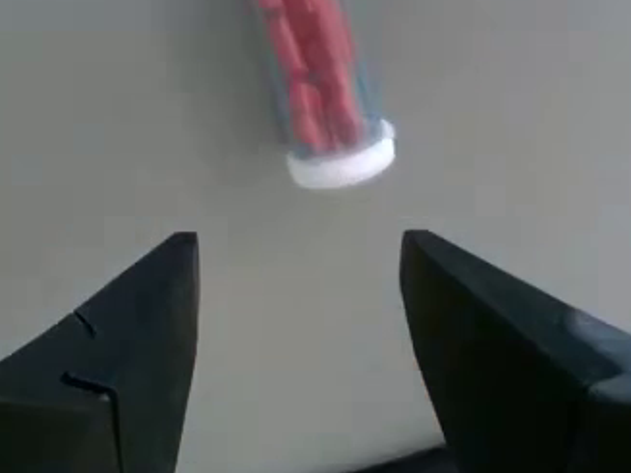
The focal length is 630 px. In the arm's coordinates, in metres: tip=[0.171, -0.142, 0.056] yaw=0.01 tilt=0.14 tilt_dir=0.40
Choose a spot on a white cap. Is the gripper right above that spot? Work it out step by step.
White cap: pixel (340, 163)
Where the gripper would land: (258, 160)
Error right in the picture ~ 0.016 m
Error up in the picture ~ 0.005 m
Picture right, in the arm's axes = (cos(yaw), sin(yaw)) = (cos(0.01), sin(0.01)) = (1.000, 0.010)
Picture up, in the arm's axes = (-sin(yaw), cos(yaw)) = (-0.010, 1.000)
Move = error right * picture right + error up * picture up = 0.016 * (1.000, 0.010) + 0.005 * (-0.010, 1.000) = (0.016, 0.005) m
Goal = tip + move = (0.171, -0.142) + (0.016, 0.005) = (0.187, -0.137) m
Length of the move = sqrt(0.016**2 + 0.005**2) = 0.017 m
Lined up (within 0.02 m)? 0.017 < 0.02, so yes
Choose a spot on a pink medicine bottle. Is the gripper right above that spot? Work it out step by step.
Pink medicine bottle: pixel (305, 43)
Where the gripper would land: (258, 160)
Error right in the picture ~ 0.008 m
Error up in the picture ~ 0.033 m
Picture right, in the arm's axes = (cos(yaw), sin(yaw)) = (cos(0.01), sin(0.01)) = (1.000, 0.010)
Picture up, in the arm's axes = (-sin(yaw), cos(yaw)) = (-0.010, 1.000)
Move = error right * picture right + error up * picture up = 0.008 * (1.000, 0.010) + 0.033 * (-0.010, 1.000) = (0.008, 0.033) m
Goal = tip + move = (0.171, -0.142) + (0.008, 0.033) = (0.179, -0.109) m
Length of the move = sqrt(0.008**2 + 0.033**2) = 0.034 m
Lined up (within 0.02 m)? 0.034 >= 0.02, so no
